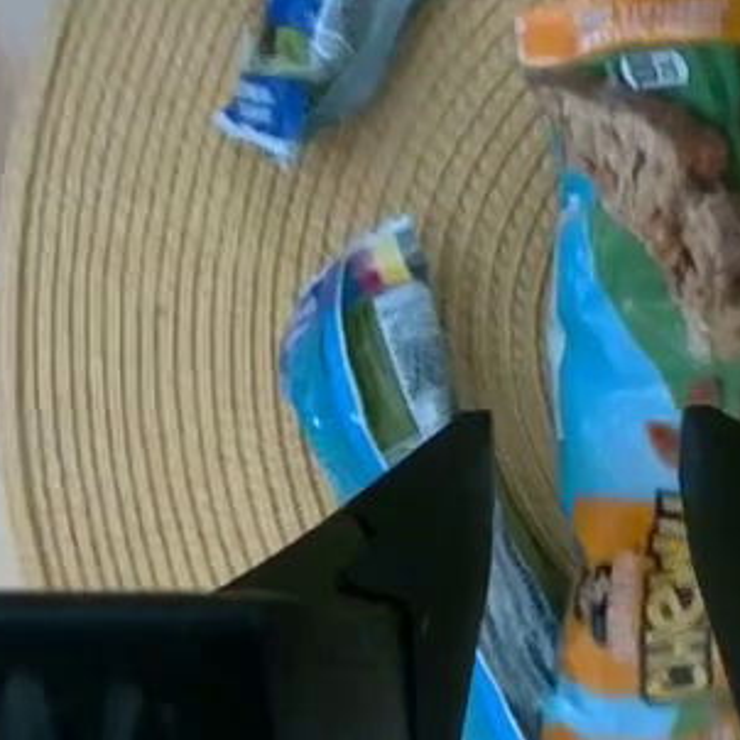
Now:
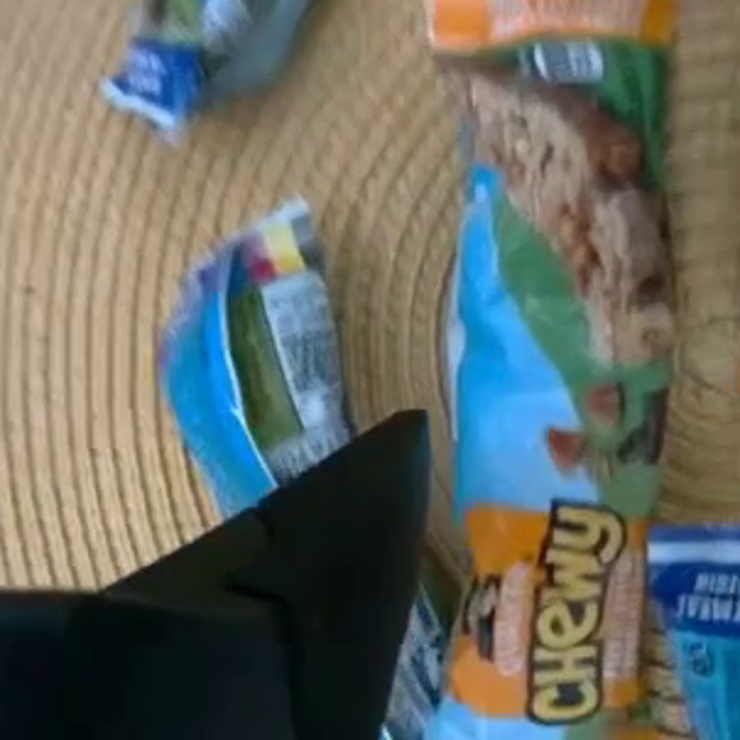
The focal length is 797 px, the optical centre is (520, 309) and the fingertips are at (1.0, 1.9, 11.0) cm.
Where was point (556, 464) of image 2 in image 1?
[660, 457]
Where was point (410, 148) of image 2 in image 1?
[502, 159]
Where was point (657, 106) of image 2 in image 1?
out of view
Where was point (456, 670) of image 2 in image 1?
[571, 653]
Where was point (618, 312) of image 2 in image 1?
[713, 309]
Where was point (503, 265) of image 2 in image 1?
[599, 269]
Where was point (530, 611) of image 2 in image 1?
[640, 597]
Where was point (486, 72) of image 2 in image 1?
[575, 86]
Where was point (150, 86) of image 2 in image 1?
[261, 116]
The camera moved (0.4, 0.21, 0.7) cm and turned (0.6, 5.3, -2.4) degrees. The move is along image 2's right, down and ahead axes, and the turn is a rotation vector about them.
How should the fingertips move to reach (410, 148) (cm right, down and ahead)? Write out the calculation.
In image 1: (502, 159)
Lens distortion: small
Without the rotation = (502, 159) rotated by (-0.6, -5.3, 2.4) degrees = (434, 165)
Parallax in x = 434 - 410 = 24 px
Pixels from centre = 434 - 520 = -86 px
Depth = (focal length * move right - pixels from centre * move ahead) / parallax = (797 * 0.4 - (-86) * 0.7) / 24 = (318.8 - (-60.2)) / 24 = 379 / 24 = 15.8 cm
Right of the camera = (x - centre x) * depth / focal length = (410 - 520) * 15.8 / 797 = -2.2 cm
Down from the camera = (y - centre y) * depth / focal length = (148 - 309) * 15.8 / 797 = -3.2 cm
From the fingertips = (right, down, depth) - fingertips = (-2.2, -3.2, 15.8) - (1.0, 1.9, 11.0) = (-3.2, -5.1, 4.8) cm
Is that point where the fingertips would close? no
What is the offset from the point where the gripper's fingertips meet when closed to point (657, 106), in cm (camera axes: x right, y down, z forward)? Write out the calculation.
In image 1: out of view, so can't triangulate
Estimated depth ≈ 13.5 cm
Right of the camera = (x - centre x) * depth / focal length = (657 - 520) * 13.5 / 797 = 2.3 cm
Down from the camera = (y - centre y) * depth / focal length = (106 - 309) * 13.5 / 797 = -3.4 cm
From the fingertips = (right, down, depth) - fingertips = (2.3, -3.4, 13.5) - (1.0, 1.9, 11.0) = (1.3, -5.3, 2.5) cm
Is that point where the fingertips would close? no
